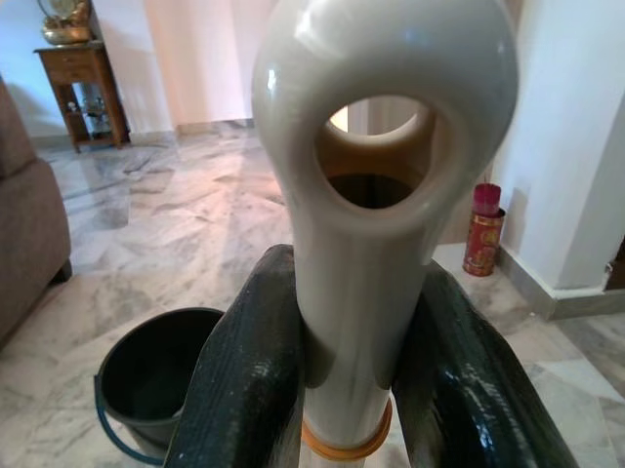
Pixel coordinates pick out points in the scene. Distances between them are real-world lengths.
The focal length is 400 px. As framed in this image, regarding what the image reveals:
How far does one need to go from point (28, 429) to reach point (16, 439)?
1.01 inches

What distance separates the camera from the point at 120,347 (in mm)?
770

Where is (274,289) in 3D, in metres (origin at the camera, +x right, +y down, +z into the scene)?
(-0.007, 0.010, 0.071)

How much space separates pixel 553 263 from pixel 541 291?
8.8cm

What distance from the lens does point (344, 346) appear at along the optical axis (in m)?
0.068

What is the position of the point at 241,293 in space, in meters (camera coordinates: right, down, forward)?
(-0.015, 0.012, 0.079)

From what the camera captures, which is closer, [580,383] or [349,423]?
[349,423]

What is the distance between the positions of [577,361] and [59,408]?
1269 millimetres

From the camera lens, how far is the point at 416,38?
0.171ft

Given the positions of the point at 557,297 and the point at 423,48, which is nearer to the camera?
the point at 423,48

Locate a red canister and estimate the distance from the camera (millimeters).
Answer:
[483,228], 1216 millimeters

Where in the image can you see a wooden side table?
[70,66]

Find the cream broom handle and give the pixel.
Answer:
(367,253)

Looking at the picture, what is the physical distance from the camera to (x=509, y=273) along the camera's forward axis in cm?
126.7

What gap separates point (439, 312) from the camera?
70 millimetres

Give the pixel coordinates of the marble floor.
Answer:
(185, 235)

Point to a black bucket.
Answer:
(157, 374)

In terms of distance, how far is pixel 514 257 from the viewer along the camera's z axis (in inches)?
48.73

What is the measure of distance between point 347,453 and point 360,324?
0.052m

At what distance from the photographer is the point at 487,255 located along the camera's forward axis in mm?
1259

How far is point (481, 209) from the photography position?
1207 mm
